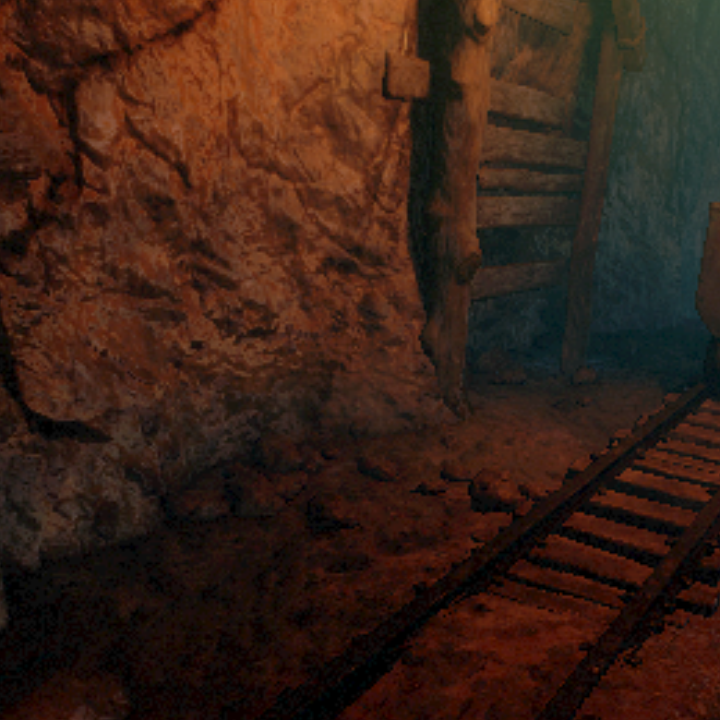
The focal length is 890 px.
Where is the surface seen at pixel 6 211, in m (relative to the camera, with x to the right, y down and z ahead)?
(-1.41, -0.55, 4.21)

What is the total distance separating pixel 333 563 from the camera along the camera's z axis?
407cm

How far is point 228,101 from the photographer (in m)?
4.98

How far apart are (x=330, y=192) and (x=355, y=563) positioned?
2.68m

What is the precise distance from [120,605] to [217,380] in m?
1.95

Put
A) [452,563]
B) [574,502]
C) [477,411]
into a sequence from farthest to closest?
[477,411]
[574,502]
[452,563]

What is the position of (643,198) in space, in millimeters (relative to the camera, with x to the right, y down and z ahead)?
(3508, -1933, 10949)

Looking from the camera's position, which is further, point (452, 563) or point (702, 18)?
point (702, 18)

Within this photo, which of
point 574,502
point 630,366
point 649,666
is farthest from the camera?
point 630,366

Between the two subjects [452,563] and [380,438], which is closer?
[452,563]

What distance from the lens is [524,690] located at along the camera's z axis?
2.84 metres

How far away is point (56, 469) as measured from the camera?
4356mm

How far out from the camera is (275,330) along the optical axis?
5894mm

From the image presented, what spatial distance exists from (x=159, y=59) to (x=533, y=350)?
18.6 feet

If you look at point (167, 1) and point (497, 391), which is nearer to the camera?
point (167, 1)

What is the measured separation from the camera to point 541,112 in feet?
24.7

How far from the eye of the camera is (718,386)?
7039mm

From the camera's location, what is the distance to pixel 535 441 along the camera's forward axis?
241 inches

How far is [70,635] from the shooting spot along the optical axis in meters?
3.65

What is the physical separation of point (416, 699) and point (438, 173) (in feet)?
13.2

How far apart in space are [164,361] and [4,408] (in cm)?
107

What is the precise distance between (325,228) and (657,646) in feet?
11.9

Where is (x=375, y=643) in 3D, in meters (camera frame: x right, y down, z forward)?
(0.05, 1.00, 3.02)
